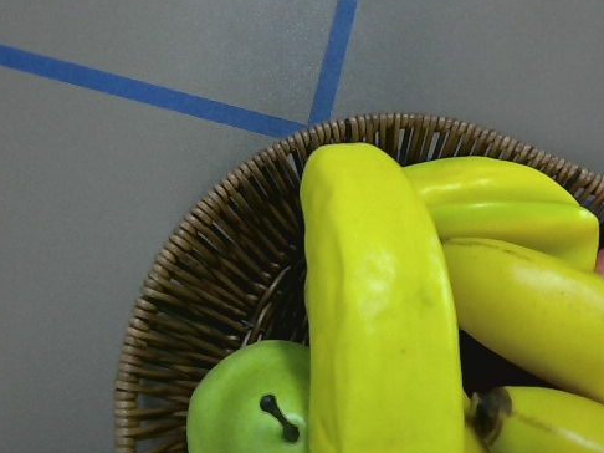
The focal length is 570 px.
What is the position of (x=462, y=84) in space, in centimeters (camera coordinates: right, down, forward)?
(8.1, -7.2, 29.2)

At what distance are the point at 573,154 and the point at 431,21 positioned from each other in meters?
0.099

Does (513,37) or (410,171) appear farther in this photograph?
(513,37)

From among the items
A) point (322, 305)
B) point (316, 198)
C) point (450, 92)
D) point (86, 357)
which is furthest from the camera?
point (450, 92)

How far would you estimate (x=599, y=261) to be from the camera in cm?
22.3

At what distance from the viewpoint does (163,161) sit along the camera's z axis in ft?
0.879

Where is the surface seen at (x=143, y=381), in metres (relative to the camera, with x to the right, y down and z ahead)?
(-0.061, 0.059, 0.219)

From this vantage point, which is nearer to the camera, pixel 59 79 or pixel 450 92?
pixel 59 79

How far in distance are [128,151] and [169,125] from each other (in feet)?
0.074

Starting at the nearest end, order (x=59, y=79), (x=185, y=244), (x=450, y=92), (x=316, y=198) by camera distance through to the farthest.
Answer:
(x=316, y=198) → (x=185, y=244) → (x=59, y=79) → (x=450, y=92)

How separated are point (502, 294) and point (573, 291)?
0.066ft

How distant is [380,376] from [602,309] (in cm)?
7.5

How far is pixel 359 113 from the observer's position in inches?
11.12

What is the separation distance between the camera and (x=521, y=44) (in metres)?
0.299

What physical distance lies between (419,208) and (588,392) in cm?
7.5

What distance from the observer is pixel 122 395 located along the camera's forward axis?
0.688 ft

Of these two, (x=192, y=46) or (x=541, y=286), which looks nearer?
(x=541, y=286)

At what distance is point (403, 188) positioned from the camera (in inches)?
6.57

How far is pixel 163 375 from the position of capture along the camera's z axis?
0.223 meters

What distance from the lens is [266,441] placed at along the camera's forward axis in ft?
0.540

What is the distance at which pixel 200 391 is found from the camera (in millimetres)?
207

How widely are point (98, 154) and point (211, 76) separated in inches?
2.54

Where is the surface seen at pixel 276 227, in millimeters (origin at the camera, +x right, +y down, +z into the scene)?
(-11, 0, 249)
